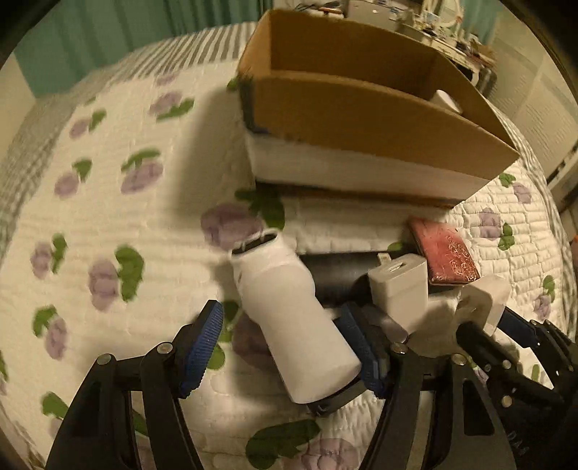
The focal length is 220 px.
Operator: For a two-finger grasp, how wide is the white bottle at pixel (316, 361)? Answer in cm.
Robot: My estimate is 3.1 centimetres.
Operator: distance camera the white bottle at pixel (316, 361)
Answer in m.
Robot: 0.080 metres or so.
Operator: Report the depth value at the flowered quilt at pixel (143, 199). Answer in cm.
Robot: About 17.0 centimetres from the camera.
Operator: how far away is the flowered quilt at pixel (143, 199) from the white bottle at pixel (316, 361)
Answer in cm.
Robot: I get 18.6 centimetres.
